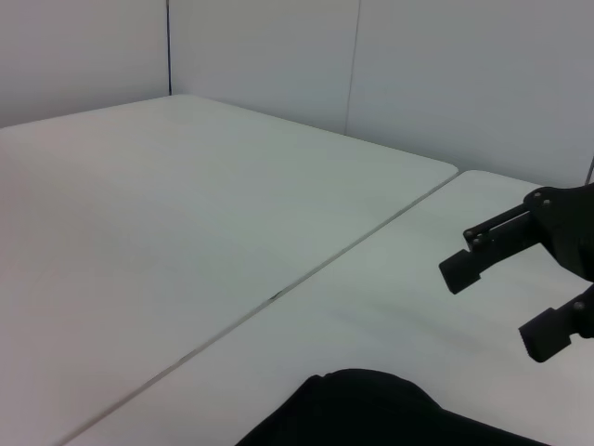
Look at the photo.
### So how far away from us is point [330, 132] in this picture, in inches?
36.9 inches from the camera.

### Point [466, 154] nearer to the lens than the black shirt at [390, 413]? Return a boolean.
false

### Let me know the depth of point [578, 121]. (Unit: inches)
That's 30.1 inches.

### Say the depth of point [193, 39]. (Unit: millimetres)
About 1039 millimetres from the camera.

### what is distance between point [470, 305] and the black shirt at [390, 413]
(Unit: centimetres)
I'd say 16.9 centimetres.

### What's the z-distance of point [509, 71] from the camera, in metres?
That's 0.788 metres.

